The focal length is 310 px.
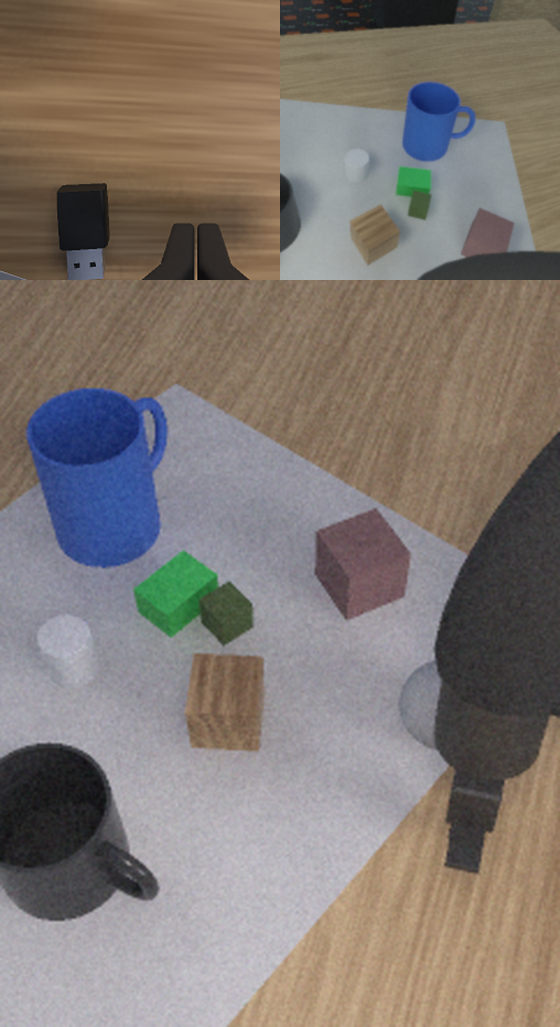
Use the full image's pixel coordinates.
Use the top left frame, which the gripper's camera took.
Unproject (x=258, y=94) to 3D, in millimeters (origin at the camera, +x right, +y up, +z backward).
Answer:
(42, 16, -106)

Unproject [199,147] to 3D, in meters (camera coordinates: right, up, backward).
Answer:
(0.021, -0.003, -0.111)

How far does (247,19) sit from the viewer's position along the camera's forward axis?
0.101 metres

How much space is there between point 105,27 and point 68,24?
0.039ft

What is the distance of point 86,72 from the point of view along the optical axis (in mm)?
108

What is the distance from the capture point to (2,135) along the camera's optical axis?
11.4 cm

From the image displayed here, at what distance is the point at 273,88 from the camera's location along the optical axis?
0.345 ft

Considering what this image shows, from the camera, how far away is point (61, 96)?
0.110 m

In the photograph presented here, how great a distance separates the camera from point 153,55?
0.345 ft

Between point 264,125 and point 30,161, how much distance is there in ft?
0.273

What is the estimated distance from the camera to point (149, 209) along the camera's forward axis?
0.383 feet

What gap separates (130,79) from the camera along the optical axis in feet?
0.353

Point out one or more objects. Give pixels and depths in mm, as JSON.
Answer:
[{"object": "plug", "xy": [84, 228], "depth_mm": 111}]
